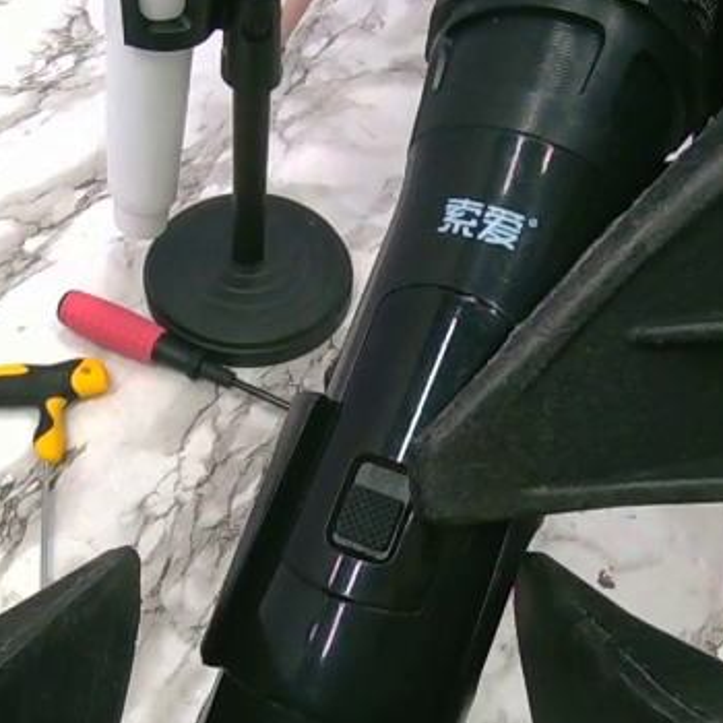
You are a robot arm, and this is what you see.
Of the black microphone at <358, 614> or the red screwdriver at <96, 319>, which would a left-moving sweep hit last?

the red screwdriver

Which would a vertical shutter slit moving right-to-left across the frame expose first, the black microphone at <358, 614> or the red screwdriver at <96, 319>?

the black microphone

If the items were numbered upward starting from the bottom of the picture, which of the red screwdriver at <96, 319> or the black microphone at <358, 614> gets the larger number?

the red screwdriver

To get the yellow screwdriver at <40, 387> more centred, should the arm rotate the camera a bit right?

no

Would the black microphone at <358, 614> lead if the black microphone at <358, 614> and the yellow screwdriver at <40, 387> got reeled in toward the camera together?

yes

